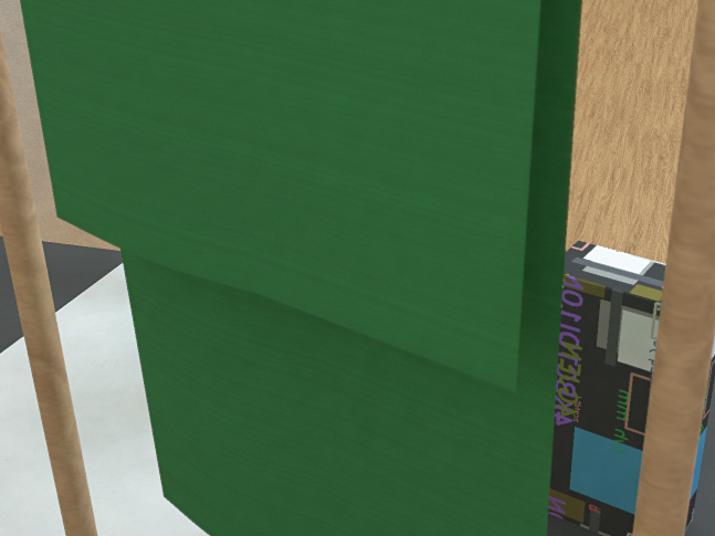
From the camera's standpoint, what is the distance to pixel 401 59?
25.2cm

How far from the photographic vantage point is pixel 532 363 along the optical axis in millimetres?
294

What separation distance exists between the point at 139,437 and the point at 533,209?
0.51 m

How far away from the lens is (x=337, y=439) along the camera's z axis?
36.1 centimetres

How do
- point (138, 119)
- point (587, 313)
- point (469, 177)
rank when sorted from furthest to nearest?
point (587, 313)
point (138, 119)
point (469, 177)

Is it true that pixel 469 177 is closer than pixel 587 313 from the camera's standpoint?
Yes

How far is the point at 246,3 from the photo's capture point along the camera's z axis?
27.4cm

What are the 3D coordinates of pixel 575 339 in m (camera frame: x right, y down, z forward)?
(0.117, 0.039, 0.589)

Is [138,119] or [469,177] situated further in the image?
[138,119]

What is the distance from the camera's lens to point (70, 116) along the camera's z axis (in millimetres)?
335

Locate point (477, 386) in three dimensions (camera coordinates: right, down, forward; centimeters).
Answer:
(3.4, 3.3, 31.1)

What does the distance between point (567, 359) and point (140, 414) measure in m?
0.31

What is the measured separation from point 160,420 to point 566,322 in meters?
0.25

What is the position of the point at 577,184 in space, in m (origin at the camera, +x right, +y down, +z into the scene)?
(0.508, -0.194, 2.526)

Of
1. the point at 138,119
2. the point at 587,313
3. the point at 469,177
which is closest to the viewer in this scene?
the point at 469,177

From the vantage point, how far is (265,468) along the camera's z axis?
38.6cm

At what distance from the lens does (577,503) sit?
2.091 ft

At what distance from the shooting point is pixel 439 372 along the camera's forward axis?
31.8 cm

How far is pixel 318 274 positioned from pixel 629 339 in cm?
31.3

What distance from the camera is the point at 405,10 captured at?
0.808ft

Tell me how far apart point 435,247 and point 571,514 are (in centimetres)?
41.9

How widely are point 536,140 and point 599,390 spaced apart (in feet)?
1.16
